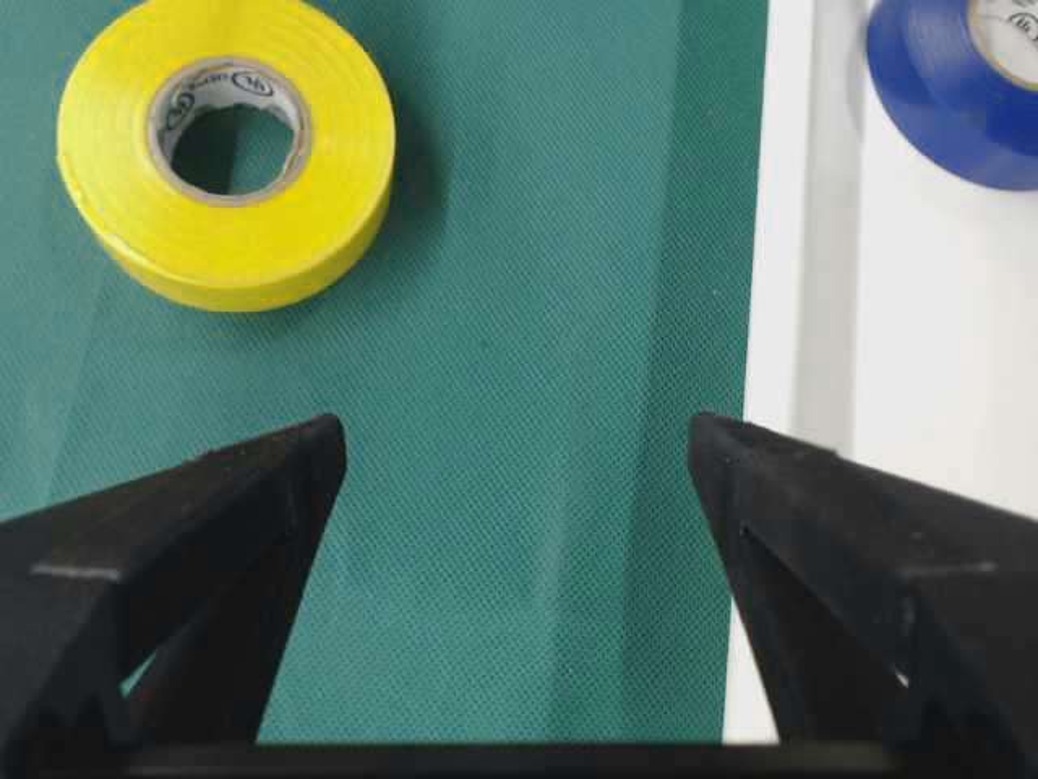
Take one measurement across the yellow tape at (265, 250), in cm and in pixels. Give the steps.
Physical size ≈ 7.2 cm
Edge pixels: (59, 155), (393, 155)
Apparent size = 393 - 59 = 334 px
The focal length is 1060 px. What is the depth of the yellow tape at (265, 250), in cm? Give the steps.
Depth = focal length * physical size / apparent size = 1060 * 7.2 / 334 = 22.9 cm
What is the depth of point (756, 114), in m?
0.28
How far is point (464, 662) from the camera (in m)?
0.23
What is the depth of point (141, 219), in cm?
22.8
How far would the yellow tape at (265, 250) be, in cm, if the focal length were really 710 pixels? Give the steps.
Depth = focal length * physical size / apparent size = 710 * 7.2 / 334 = 15.3 cm
